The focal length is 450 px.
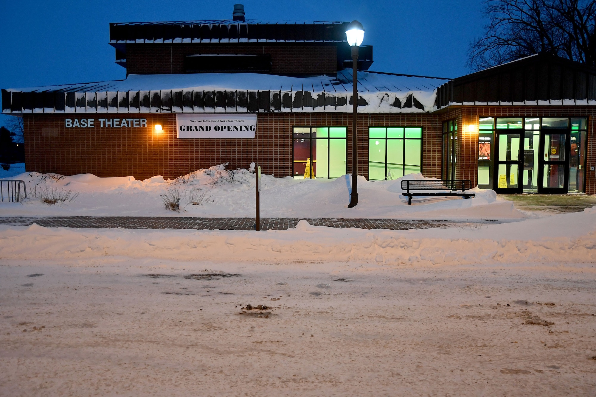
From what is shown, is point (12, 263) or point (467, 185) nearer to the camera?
point (12, 263)

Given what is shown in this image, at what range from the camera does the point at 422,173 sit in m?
22.6

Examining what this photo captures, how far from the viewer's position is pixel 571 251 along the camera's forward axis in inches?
298

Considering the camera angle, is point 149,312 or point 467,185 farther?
point 467,185

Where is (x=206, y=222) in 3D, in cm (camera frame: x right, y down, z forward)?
(-240, 63, 1168)

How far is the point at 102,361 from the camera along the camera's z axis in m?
3.73

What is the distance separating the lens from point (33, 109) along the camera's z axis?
22.0 m

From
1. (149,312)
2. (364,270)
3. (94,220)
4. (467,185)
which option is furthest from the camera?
(467,185)

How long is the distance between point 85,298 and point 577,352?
5.27 meters

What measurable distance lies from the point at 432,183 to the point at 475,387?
14.5 meters

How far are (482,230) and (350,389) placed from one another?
6.92 meters

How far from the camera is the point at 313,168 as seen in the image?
22.9m

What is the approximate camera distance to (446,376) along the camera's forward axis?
11.5 feet

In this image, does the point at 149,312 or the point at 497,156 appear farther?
the point at 497,156

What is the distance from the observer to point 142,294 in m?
5.63

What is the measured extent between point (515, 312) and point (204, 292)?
3.69m

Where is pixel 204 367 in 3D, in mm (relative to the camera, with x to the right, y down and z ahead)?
(-765, 1388, 3645)

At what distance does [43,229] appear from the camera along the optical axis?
8.81 meters

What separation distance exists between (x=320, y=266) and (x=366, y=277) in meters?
0.89

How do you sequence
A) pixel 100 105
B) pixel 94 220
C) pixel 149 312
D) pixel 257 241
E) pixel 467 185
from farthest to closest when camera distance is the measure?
pixel 100 105 → pixel 467 185 → pixel 94 220 → pixel 257 241 → pixel 149 312

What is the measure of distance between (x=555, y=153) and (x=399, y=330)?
1817 cm

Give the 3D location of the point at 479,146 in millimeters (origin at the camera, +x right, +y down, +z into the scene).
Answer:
(7826, -2230, 19156)

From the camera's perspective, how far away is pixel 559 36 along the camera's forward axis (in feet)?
109
